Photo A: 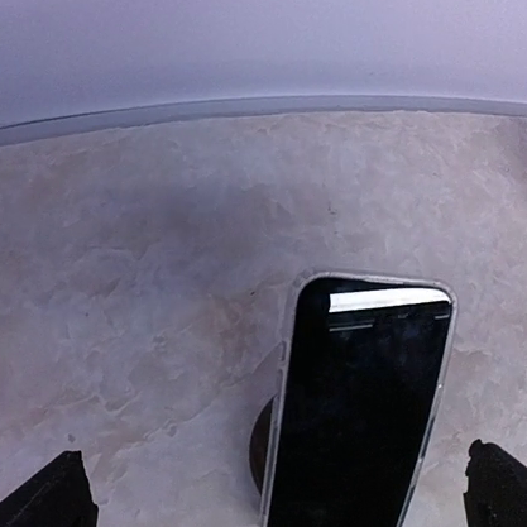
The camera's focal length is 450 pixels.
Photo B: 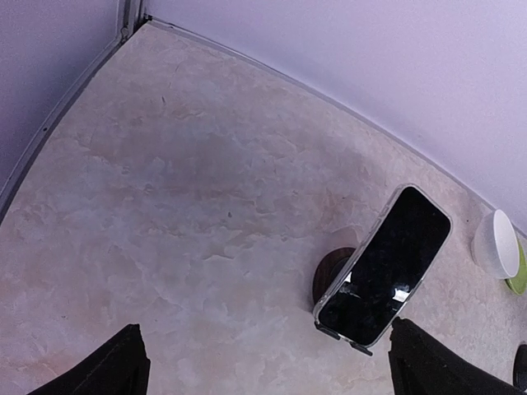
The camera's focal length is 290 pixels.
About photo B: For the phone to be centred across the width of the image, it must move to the left.
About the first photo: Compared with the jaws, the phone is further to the right in the image.
